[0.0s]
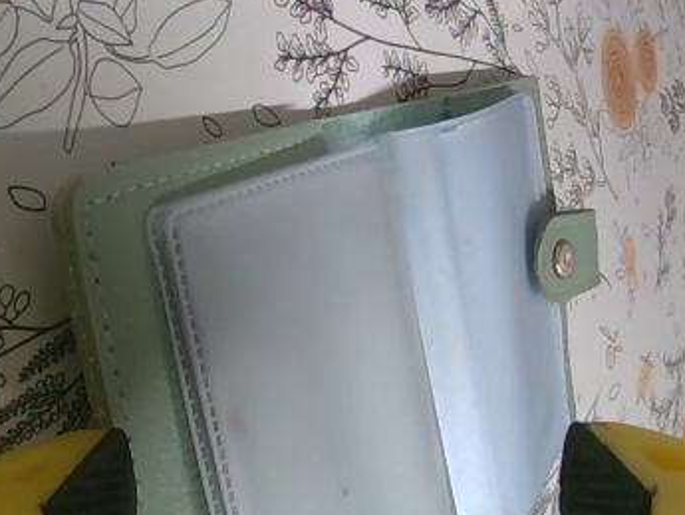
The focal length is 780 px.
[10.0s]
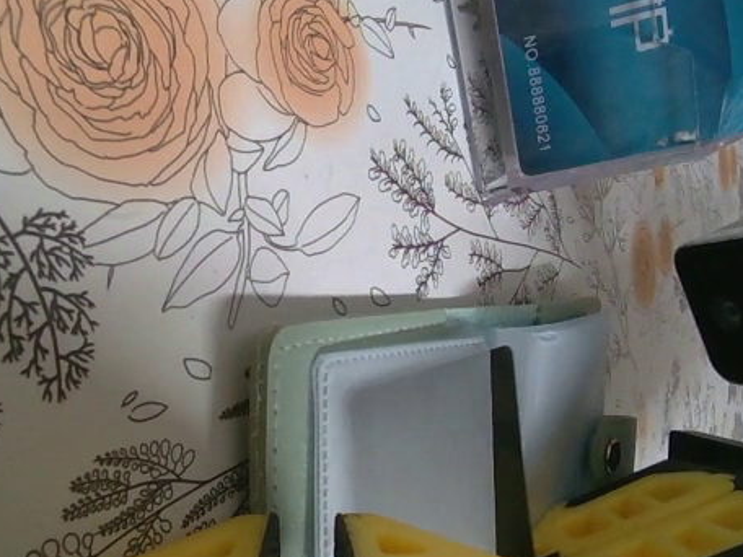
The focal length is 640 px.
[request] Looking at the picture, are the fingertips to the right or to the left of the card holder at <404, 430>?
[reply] left
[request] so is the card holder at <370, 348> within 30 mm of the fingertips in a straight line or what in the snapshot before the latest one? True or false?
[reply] false
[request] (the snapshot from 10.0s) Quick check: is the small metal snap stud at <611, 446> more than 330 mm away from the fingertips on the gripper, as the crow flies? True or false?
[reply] false
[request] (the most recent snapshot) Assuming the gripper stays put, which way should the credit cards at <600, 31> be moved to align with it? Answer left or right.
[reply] left
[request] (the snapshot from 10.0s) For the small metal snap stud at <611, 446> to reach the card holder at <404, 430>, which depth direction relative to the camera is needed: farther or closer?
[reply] closer
